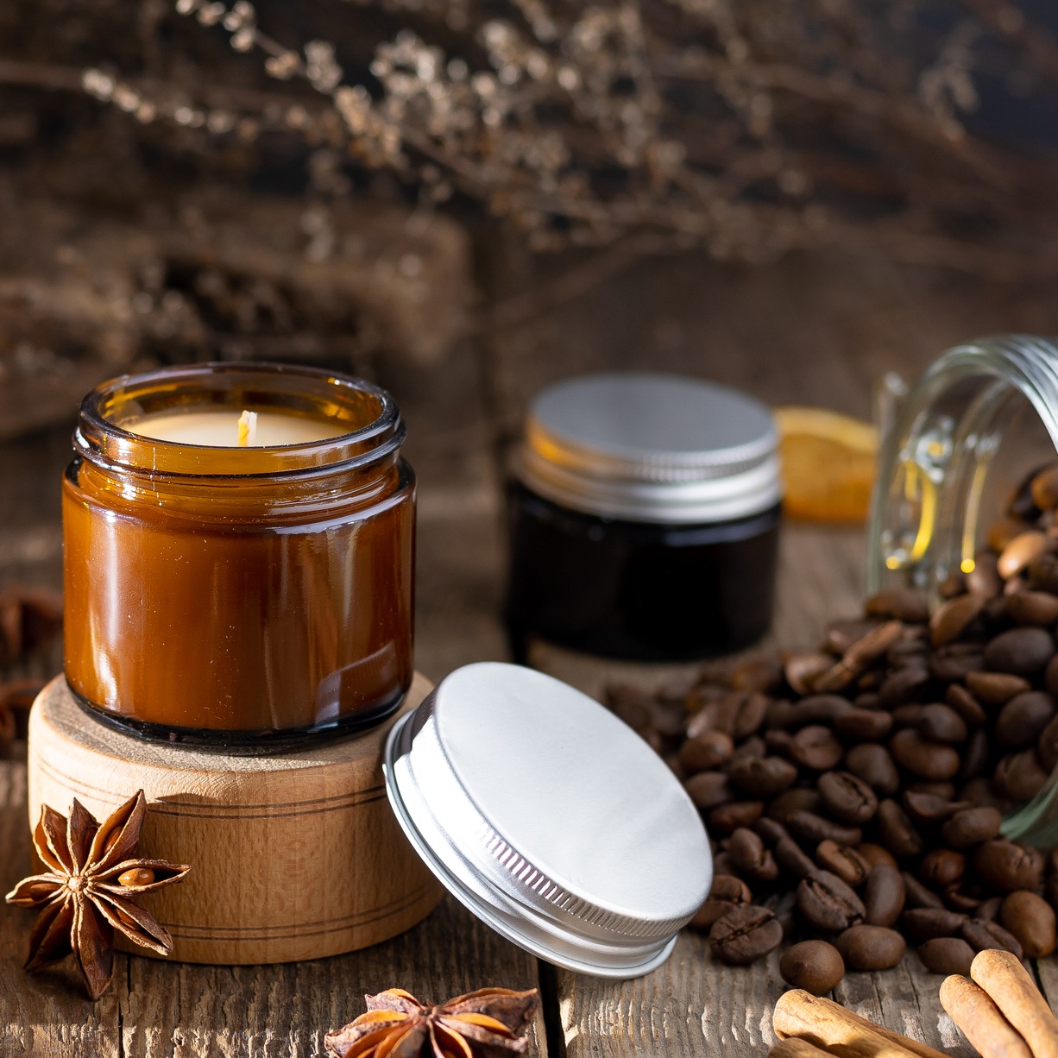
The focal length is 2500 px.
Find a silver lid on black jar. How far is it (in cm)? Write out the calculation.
Location: (651, 449)
Endpoints: (527, 438), (779, 462)
Apparent size = sqrt((779 - 527)^2 + (462 - 438)^2) = 253 px
Real size: about 4.9 cm
Distance = focal length * real size / apparent size = 2500 * 4.9 / 253 = 48.4 cm
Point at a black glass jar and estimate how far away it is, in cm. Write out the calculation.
Location: (645, 518)
Endpoints: (600, 652), (689, 380)
Apparent size = sqrt((689 - 600)^2 + (652 - 380)^2) = 286 px
Real size: about 5.5 cm
Distance = focal length * real size / apparent size = 2500 * 5.5 / 286 = 48.1 cm
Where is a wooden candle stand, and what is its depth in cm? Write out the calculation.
Location: (248, 834)
Endpoints: (27, 744), (431, 906)
Apparent size = sqrt((431 - 27)^2 + (906 - 744)^2) = 435 px
Real size: about 6.7 cm
Distance = focal length * real size / apparent size = 2500 * 6.7 / 435 = 38.5 cm
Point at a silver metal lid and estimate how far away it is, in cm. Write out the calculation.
Location: (548, 818)
Endpoints: (420, 704), (676, 932)
Apparent size = sqrt((676 - 420)^2 + (932 - 704)^2) = 343 px
Real size: about 5.1 cm
Distance = focal length * real size / apparent size = 2500 * 5.1 / 343 = 37.2 cm
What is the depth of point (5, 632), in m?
0.482
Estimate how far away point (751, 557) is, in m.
0.481
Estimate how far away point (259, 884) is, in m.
0.381
